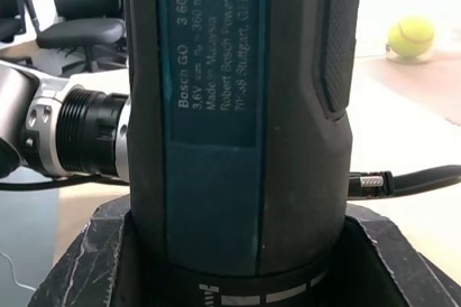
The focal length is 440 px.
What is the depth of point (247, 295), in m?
0.071
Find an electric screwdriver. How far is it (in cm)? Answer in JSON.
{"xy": [241, 44], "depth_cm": 6.0}
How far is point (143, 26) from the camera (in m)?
0.064
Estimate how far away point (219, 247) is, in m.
0.068
